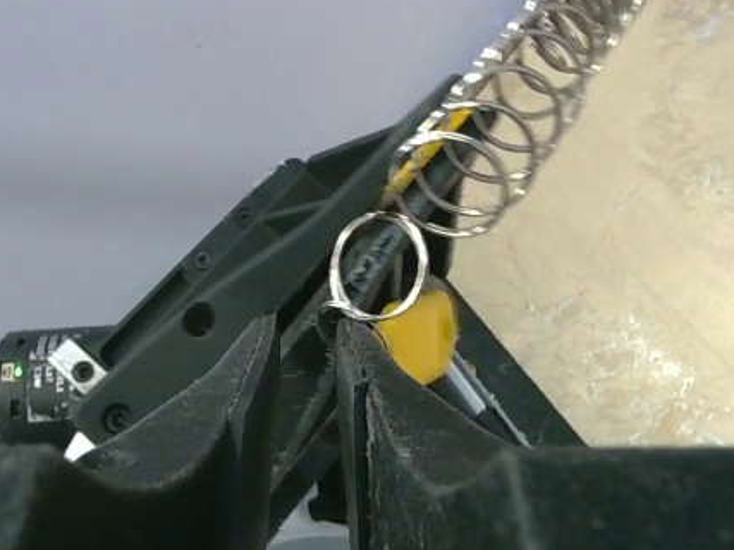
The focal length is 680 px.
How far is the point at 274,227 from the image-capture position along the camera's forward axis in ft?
0.633

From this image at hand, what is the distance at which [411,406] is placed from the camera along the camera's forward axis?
95 mm

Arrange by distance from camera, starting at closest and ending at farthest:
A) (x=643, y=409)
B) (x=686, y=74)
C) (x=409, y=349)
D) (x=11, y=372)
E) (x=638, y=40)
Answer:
1. (x=409, y=349)
2. (x=11, y=372)
3. (x=643, y=409)
4. (x=686, y=74)
5. (x=638, y=40)

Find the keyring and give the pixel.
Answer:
(530, 100)

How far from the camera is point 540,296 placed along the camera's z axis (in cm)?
51.0

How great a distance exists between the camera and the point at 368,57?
1.922 feet

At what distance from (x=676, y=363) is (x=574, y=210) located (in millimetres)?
135

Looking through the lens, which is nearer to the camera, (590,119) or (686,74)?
(686,74)

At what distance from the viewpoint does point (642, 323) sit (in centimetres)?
45.2

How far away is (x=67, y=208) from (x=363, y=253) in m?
0.482

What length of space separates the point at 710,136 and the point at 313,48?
0.304 meters

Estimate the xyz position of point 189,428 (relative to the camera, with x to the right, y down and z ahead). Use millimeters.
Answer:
(-23, 20, 85)

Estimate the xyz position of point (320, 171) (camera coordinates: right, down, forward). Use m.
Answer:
(-0.014, -0.031, 0.198)

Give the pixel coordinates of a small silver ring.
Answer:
(375, 263)

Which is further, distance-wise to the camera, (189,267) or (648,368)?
(648,368)

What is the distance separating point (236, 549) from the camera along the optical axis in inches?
3.53

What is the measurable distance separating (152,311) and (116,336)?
0.013m

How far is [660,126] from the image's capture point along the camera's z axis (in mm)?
482

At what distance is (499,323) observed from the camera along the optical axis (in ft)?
1.739
